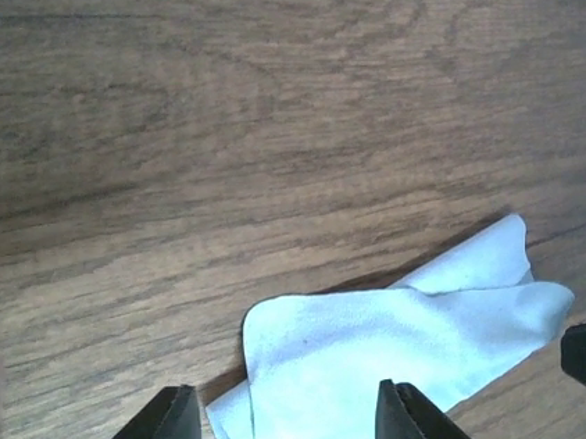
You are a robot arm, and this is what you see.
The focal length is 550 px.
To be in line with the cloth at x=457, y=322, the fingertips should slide 61 mm to the right.
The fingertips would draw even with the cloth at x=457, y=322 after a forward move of 89 mm.
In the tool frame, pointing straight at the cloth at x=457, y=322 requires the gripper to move down.
